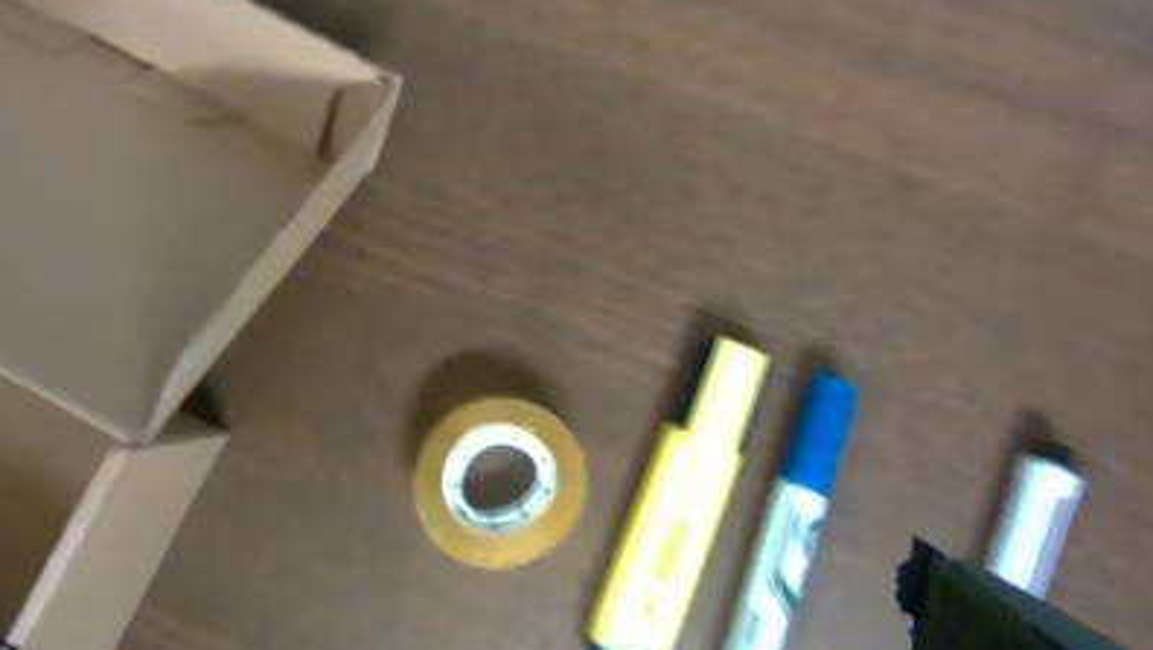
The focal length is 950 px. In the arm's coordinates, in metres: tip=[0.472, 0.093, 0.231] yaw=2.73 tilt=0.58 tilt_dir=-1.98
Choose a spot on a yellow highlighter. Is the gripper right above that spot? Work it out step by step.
Yellow highlighter: at (691, 473)
Spot straight below the gripper: (457, 464)
Offset right in the image ≈ 0.077 m
Offset up in the image ≈ -0.002 m
Image right, in the arm's axes = (cos(yaw), sin(yaw)) = (cos(2.73), sin(2.73)) = (-0.916, 0.400)
Image up, in the arm's axes = (-sin(yaw), cos(yaw)) = (-0.400, -0.916)
Move = offset right × image right + offset up × image up = 0.077 × (-0.916, 0.400) + (-0.002) × (-0.400, -0.916) = (-0.070, 0.033) m
Target = tip + move = (0.472, 0.093) + (-0.070, 0.033) = (0.402, 0.126) m
Length of the move = √((-0.070)² + 0.033²) = 0.077 m
Lined up (within 0.02 m)? 0.077 ≥ 0.02, so no
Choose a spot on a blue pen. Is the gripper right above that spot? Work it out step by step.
Blue pen: at (802, 491)
Spot straight below the gripper: (457, 464)
Offset right in the image ≈ 0.114 m
Offset up in the image ≈ -0.008 m
Image right, in the arm's axes = (cos(yaw), sin(yaw)) = (cos(2.73), sin(2.73)) = (-0.916, 0.400)
Image up, in the arm's axes = (-sin(yaw), cos(yaw)) = (-0.400, -0.916)
Move = offset right × image right + offset up × image up = 0.114 × (-0.916, 0.400) + (-0.008) × (-0.400, -0.916) = (-0.101, 0.053) m
Target = tip + move = (0.472, 0.093) + (-0.101, 0.053) = (0.371, 0.146) m
Length of the move = √((-0.101)² + 0.053²) = 0.114 m
Lined up (within 0.02 m)? 0.114 ≥ 0.02, so no
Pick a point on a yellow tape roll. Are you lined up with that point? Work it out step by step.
Yellow tape roll: at (505, 534)
Spot straight below the gripper: (457, 464)
Offset right in the image ≈ 0.016 m
Offset up in the image ≈ -0.022 m
Image right, in the arm's axes = (cos(yaw), sin(yaw)) = (cos(2.73), sin(2.73)) = (-0.916, 0.400)
Image up, in the arm's axes = (-sin(yaw), cos(yaw)) = (-0.400, -0.916)
Move = offset right × image right + offset up × image up = 0.016 × (-0.916, 0.400) + (-0.022) × (-0.400, -0.916) = (-0.006, 0.027) m
Target = tip + move = (0.472, 0.093) + (-0.006, 0.027) = (0.466, 0.120) m
Length of the move = √((-0.006)² + 0.027²) = 0.028 m
Lined up (within 0.02 m)? 0.028 ≥ 0.02, so no
